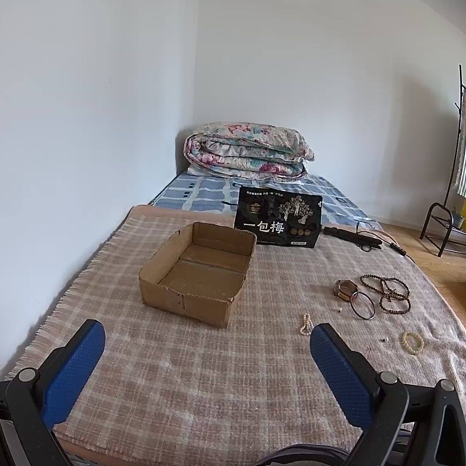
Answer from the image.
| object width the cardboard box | 19 cm. |
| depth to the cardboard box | 52 cm. |
